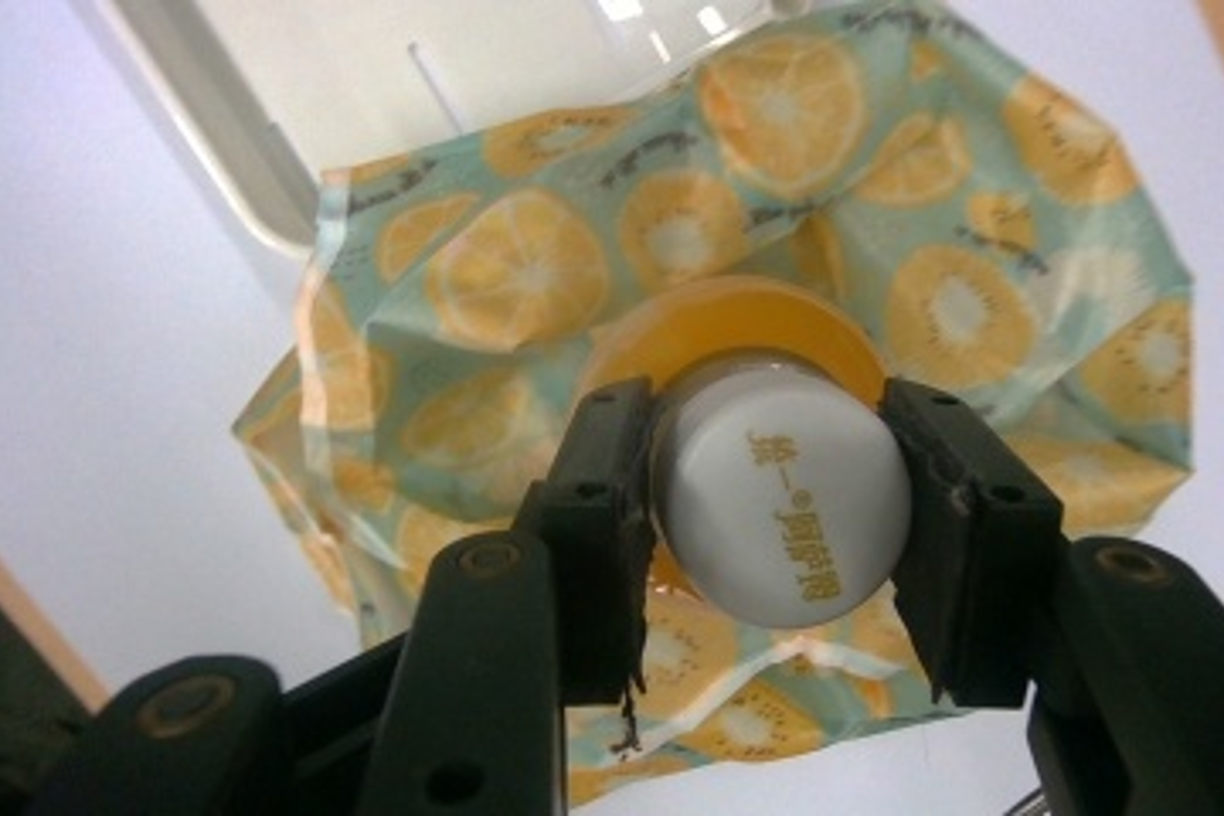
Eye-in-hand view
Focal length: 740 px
### Does the width of the white cap exceed 2.8 inches?
a) Yes
b) No
b

### Farther one, the white cap or the citrus-print cloth bag?
a) the white cap
b) the citrus-print cloth bag
b

### I need the actual distance from the white cap at (783, 518) to the citrus-print cloth bag at (535, 270), not the on-screen one.
a) 20 inches
b) 10 inches
c) 5 inches
d) 2 inches
c

